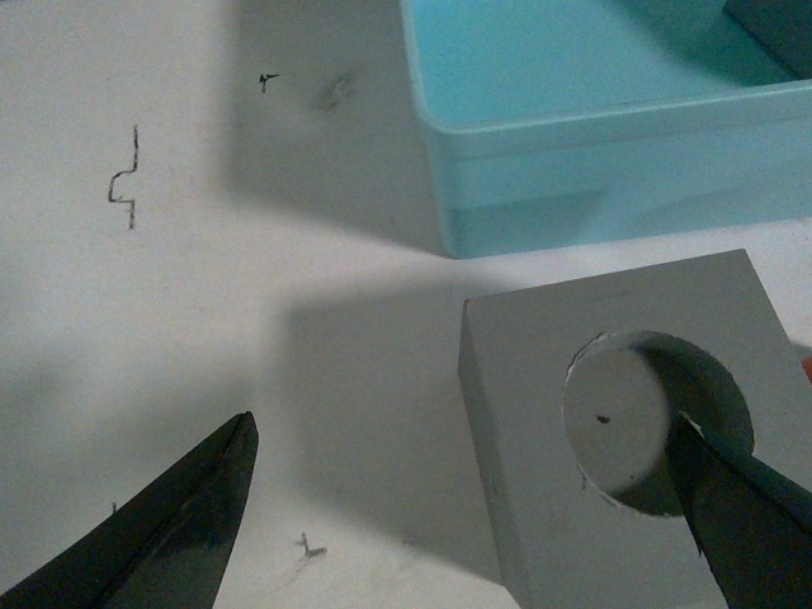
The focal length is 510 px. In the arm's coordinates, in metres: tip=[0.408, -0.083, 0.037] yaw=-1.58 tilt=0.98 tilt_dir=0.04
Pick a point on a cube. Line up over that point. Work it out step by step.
Cube: at (534, 355)
Spot straight below the gripper: (440, 492)
Gap right in the image ~ 0.026 m
Gap up in the image ~ 0.027 m
Image right, in the arm's axes = (cos(yaw), sin(yaw)) = (cos(-1.58), sin(-1.58)) = (-0.009, -1.000)
Image up, in the arm's axes = (-sin(yaw), cos(yaw)) = (1.000, -0.009)
Move = gap right * image right + gap up * image up = 0.026 * (-0.009, -1.000) + 0.027 * (1.000, -0.009) = (0.027, -0.026) m
Goal = tip + move = (0.408, -0.083) + (0.027, -0.026) = (0.435, -0.109) m
Length of the move = sqrt(0.027**2 + (-0.026)**2) = 0.037 m
Lined up before moving (within 0.02 m)? 0.037 >= 0.02, so no
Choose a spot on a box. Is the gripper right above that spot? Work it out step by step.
Box: at (610, 176)
Spot straight below the gripper: (440, 492)
Gap right in the image ~ 0.062 m
Gap up in the image ~ 0.101 m
Image right, in the arm's axes = (cos(yaw), sin(yaw)) = (cos(-1.58), sin(-1.58)) = (-0.009, -1.000)
Image up, in the arm's axes = (-sin(yaw), cos(yaw)) = (1.000, -0.009)
Move = gap right * image right + gap up * image up = 0.062 * (-0.009, -1.000) + 0.101 * (1.000, -0.009) = (0.100, -0.063) m
Goal = tip + move = (0.408, -0.083) + (0.100, -0.063) = (0.508, -0.146) m
Length of the move = sqrt(0.100**2 + (-0.063)**2) = 0.118 m
Lined up (within 0.02 m)? 0.118 >= 0.02, so no
